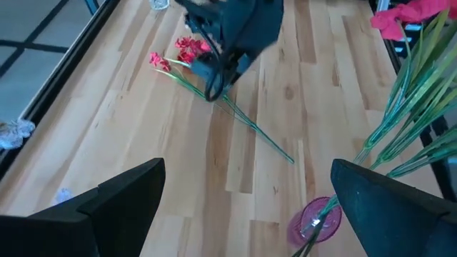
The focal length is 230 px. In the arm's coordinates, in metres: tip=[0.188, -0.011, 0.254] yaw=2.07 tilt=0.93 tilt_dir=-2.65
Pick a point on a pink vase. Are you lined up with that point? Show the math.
Pink vase: pixel (305, 218)
Spot straight below the gripper: (235, 245)
Gap right in the picture ≈ 0.090 m
Gap up in the picture ≈ 0.026 m
Picture right, in the arm's axes = (cos(yaw), sin(yaw)) = (cos(2.07), sin(2.07)) = (-0.479, 0.878)
Picture up, in the arm's axes = (-sin(yaw), cos(yaw)) = (-0.878, -0.479)
Move = gap right × picture right + gap up × picture up = 0.090 × (-0.479, 0.878) + 0.026 × (-0.878, -0.479) = (-0.066, 0.067) m
Goal = tip + move = (0.188, -0.011) + (-0.066, 0.067) = (0.122, 0.056) m
Length of the move = √((-0.066)² + 0.067²) = 0.094 m
Lined up (within 0.02 m)? 0.094 ≥ 0.02, so no
